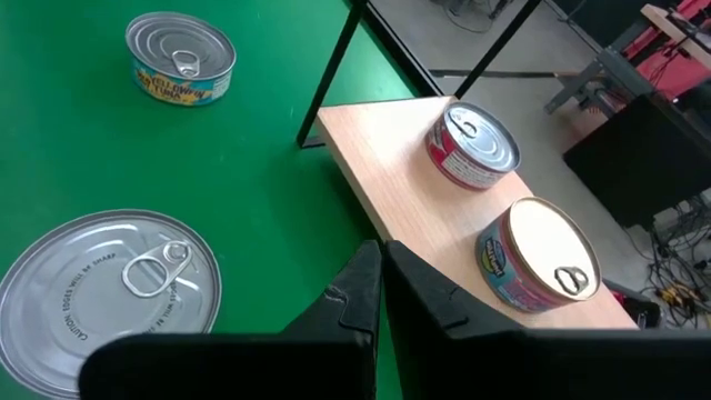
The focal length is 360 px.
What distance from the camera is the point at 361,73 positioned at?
454 millimetres

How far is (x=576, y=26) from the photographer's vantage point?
3693mm

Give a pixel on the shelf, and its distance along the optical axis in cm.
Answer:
[389,179], 29.9 cm

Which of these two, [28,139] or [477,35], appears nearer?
[28,139]

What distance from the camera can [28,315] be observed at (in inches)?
5.78

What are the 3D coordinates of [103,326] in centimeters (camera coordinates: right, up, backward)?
(-10.8, -5.6, -15.5)

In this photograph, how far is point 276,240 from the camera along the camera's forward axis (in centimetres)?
27.9

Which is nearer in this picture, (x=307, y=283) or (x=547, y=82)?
(x=307, y=283)

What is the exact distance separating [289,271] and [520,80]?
3.006 m

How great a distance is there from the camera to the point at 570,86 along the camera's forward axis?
258.4cm

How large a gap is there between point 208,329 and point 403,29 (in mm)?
2646

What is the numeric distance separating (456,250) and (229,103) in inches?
9.46

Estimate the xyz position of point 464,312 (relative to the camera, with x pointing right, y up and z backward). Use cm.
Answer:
(2.0, -2.1, -6.4)

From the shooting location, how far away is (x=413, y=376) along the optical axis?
0.077m

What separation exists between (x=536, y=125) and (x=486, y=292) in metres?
2.543

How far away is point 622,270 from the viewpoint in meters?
1.938

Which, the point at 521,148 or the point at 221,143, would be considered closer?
the point at 221,143

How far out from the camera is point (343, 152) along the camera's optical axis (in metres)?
0.296
